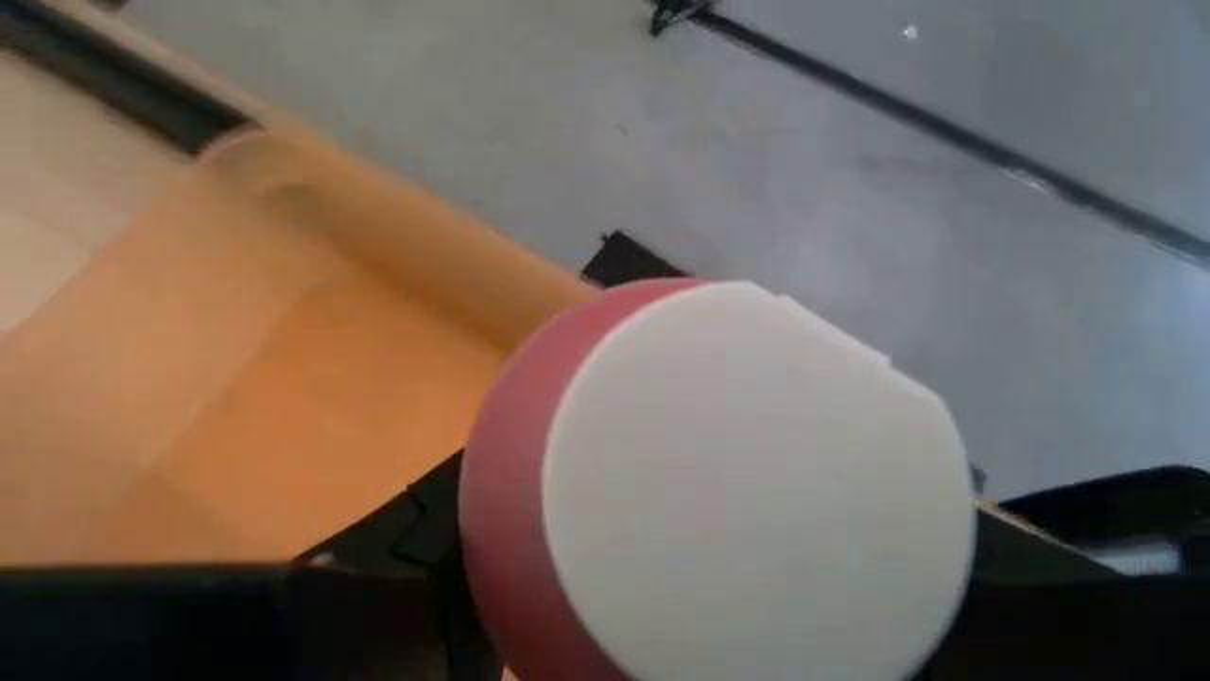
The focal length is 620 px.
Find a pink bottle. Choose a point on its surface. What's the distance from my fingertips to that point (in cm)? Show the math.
Where the fingertips would meet: at (661, 440), depth ≈ 10.9 cm
Pink bottle: at (728, 481), depth ≈ 5.6 cm
Ahead = object depth - fingertip depth = 5.6 - 10.9 = -5.3 cm
Right of the fingertips ≈ 0.1 cm
Down from the fingertips ≈ -0.5 cm
Straight-line distance = √(ahead² + right² + down²) = √((-5.3)² + 0.1² + (-0.5)²) = 5.3 cm
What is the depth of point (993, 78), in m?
1.525
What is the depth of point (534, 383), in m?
0.072
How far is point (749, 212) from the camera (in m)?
1.292
